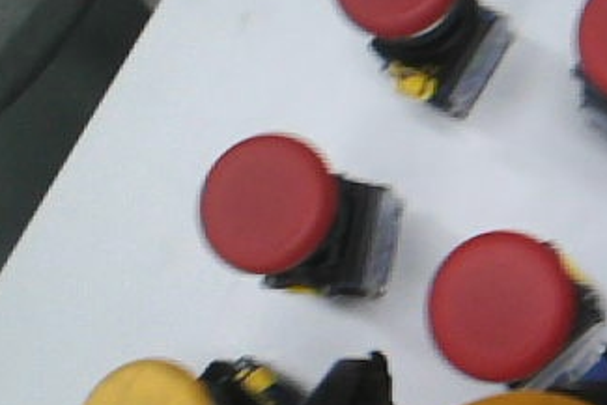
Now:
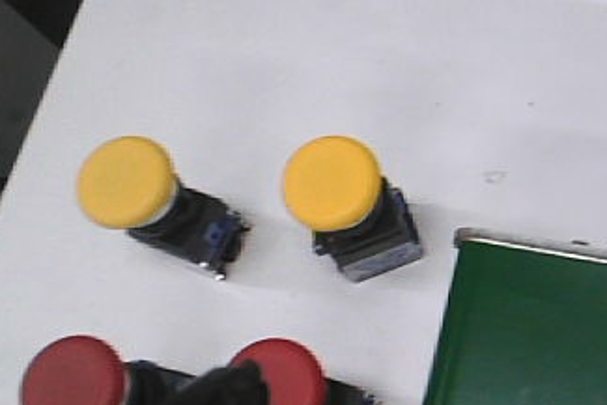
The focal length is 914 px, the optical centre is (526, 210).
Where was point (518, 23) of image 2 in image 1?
out of view
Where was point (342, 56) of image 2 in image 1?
out of view
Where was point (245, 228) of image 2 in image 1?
out of view
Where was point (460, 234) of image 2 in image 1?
out of view
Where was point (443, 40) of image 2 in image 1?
out of view
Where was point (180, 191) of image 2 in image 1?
out of view
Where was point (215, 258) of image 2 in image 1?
out of view
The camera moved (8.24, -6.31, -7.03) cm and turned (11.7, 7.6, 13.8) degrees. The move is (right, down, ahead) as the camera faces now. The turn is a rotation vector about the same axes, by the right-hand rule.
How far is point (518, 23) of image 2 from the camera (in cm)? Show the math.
In image 1: out of view, so can't triangulate
Depth by eye ~ 44.0 cm
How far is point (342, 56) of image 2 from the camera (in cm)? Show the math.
In image 1: out of view, so can't triangulate
Depth by eye ~ 44.4 cm
